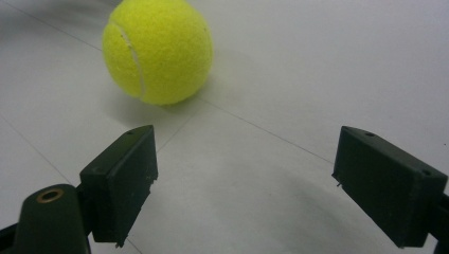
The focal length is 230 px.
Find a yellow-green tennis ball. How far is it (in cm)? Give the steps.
Pixel: (158, 41)
Opposite edges: (103, 52), (212, 52)
Size in the image = 212 - 103 = 109 px
Physical size ≈ 6.1 cm
Distance = focal length × physical size / size in the image = 230 × 6.1 / 109 = 12.9 cm
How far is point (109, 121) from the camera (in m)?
0.160
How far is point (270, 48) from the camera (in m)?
0.192
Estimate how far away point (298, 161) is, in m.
0.130
